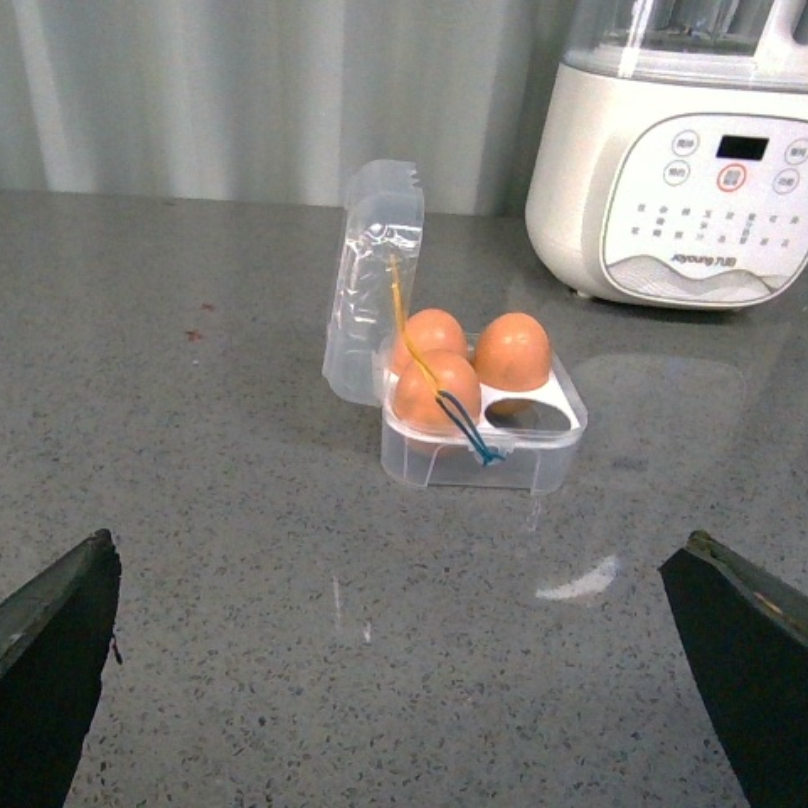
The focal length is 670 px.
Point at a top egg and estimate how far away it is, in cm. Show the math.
Location: (510, 362)
Edges: (512, 313), (512, 391)
Span in the image = 391 - 313 = 78 px
Real span ~ 4.3 cm
Distance = focal length * real span / span in the image = 670 * 4.3 / 78 = 36.9 cm
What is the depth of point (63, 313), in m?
0.487
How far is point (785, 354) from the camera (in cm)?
49.4
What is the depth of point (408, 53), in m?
0.674
